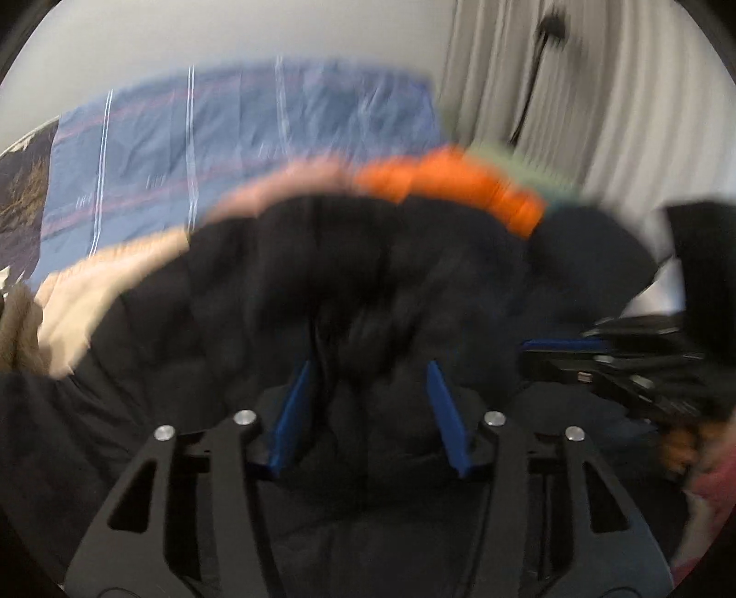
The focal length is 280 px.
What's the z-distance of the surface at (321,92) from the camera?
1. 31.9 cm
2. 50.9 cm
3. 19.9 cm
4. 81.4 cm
4. 81.4 cm
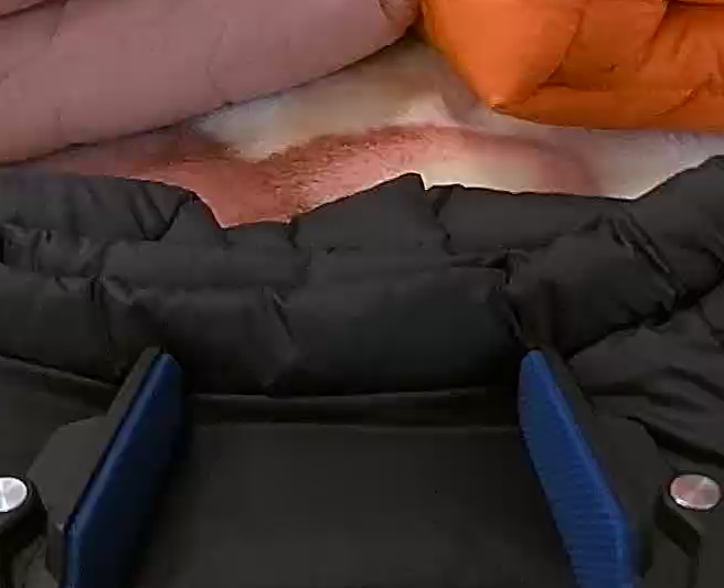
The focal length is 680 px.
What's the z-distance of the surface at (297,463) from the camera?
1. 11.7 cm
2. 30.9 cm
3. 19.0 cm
1. 11.7 cm
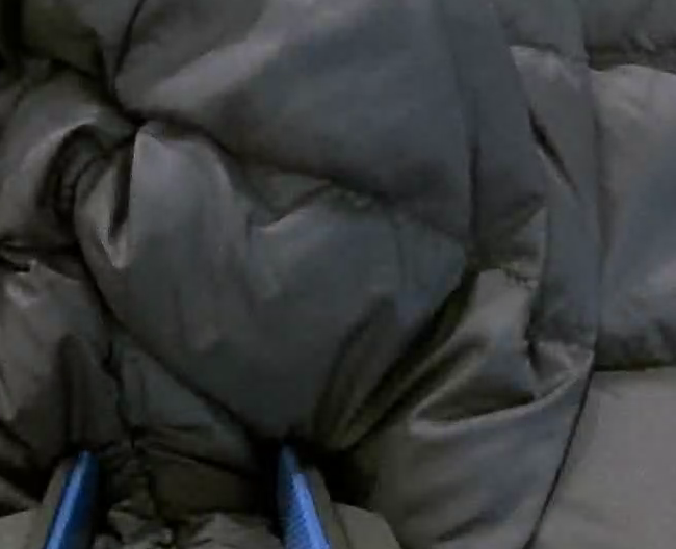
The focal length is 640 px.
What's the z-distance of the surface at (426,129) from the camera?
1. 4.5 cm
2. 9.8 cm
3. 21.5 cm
2. 9.8 cm
